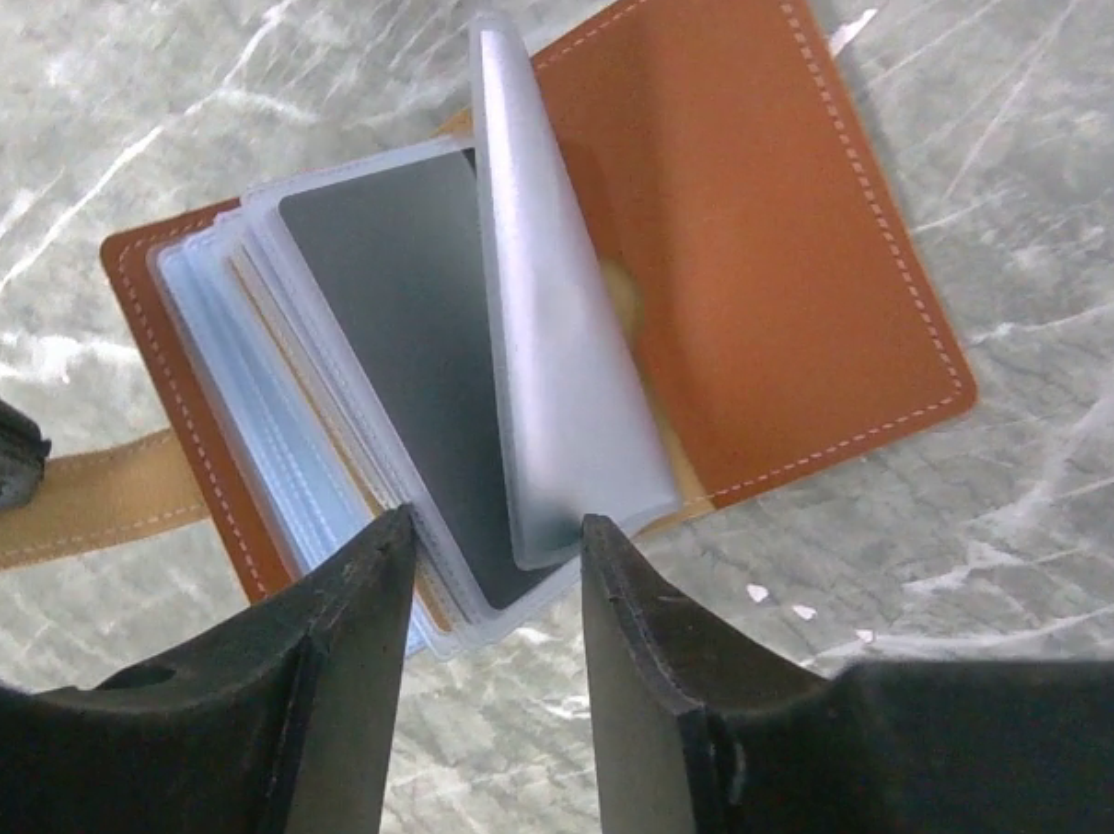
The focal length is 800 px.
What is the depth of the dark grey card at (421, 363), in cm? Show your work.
Real size ≈ 8.3 cm
Edges: (372, 173), (482, 592)
Size in the image = √((482 - 372)² + (592 - 173)²) = 433 px
Depth = focal length × real size / size in the image = 800 × 8.3 / 433 = 15.3 cm
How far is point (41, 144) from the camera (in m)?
0.222
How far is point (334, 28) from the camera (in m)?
0.189
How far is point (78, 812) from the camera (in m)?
0.045
